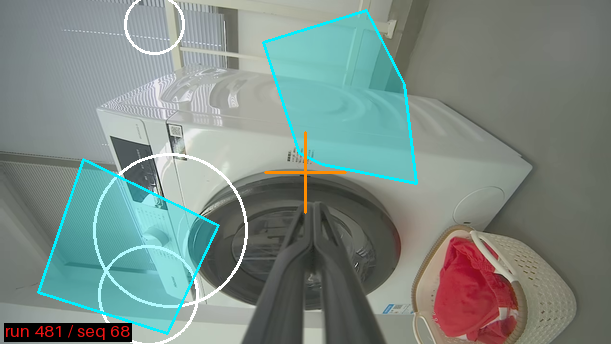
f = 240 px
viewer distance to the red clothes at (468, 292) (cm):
46.0
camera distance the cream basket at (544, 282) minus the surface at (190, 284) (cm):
-31.5
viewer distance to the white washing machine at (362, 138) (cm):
41.2
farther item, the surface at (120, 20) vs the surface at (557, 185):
surface at (120, 20)
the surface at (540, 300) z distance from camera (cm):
30.1
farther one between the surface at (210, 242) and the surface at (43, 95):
surface at (43, 95)
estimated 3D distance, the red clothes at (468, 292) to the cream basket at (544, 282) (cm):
16.3
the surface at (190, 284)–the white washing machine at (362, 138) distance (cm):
59.8
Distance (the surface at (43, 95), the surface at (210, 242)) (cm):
163.1
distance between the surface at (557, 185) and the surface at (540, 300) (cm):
22.2
